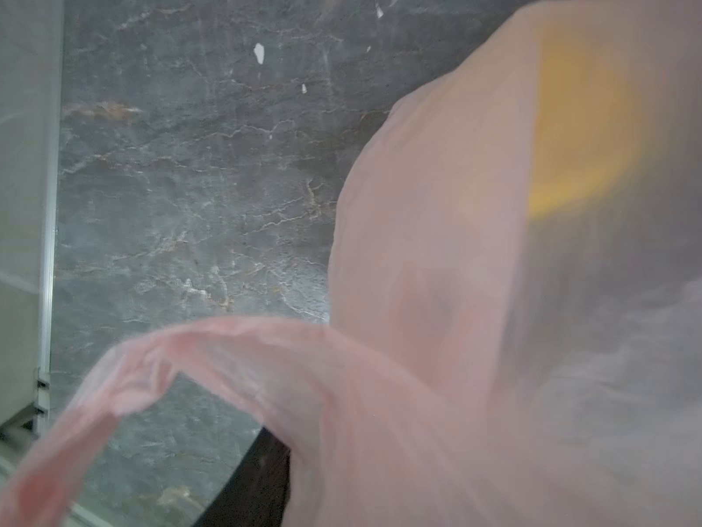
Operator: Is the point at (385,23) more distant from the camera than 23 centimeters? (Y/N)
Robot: N
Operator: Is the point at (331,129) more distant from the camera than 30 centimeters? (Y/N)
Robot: N
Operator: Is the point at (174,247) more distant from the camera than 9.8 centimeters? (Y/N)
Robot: Y
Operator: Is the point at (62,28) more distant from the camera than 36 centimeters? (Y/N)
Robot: N
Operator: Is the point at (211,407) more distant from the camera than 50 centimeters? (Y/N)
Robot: N
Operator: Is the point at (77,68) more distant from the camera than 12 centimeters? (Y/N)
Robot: Y
